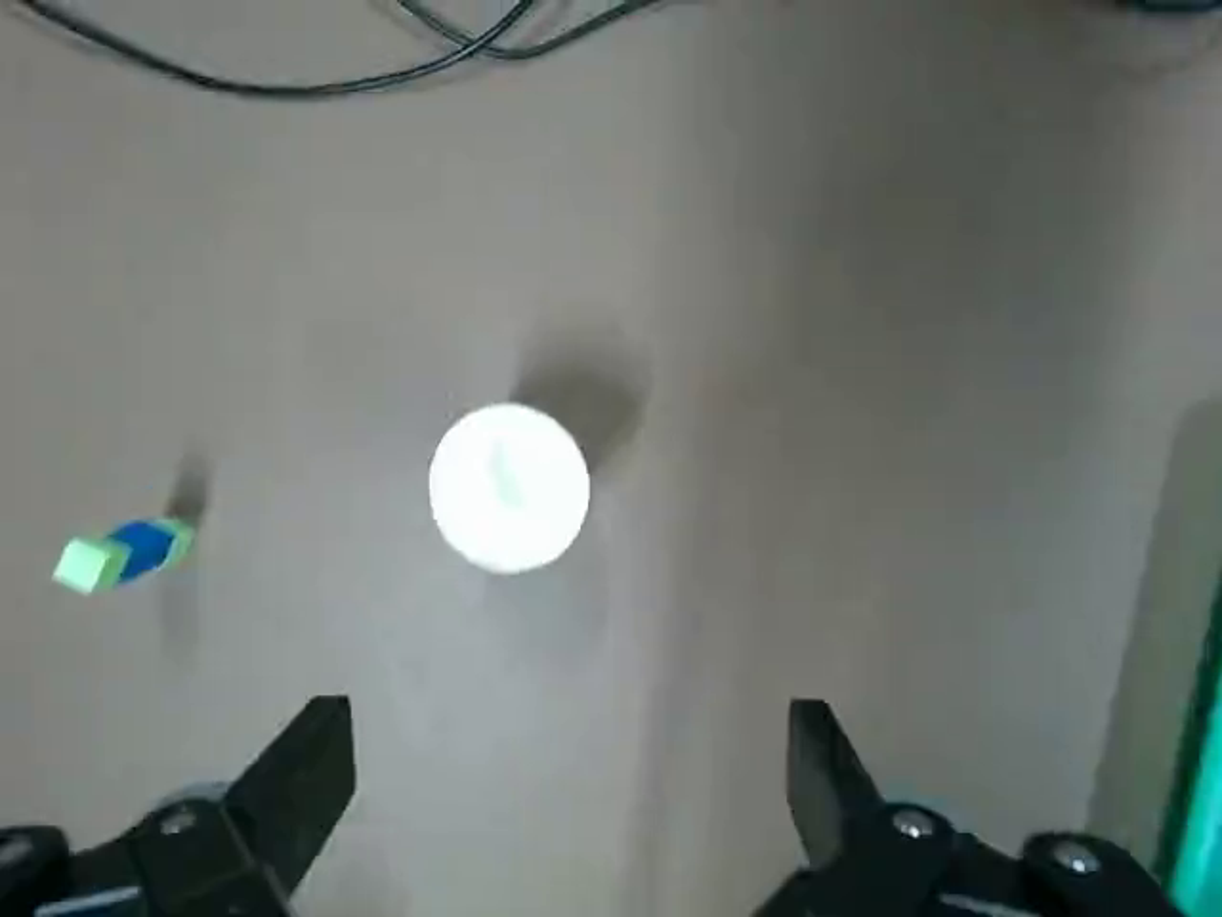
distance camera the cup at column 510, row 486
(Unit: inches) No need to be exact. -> 13 inches.
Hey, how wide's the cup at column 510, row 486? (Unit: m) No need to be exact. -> 0.07 meters.
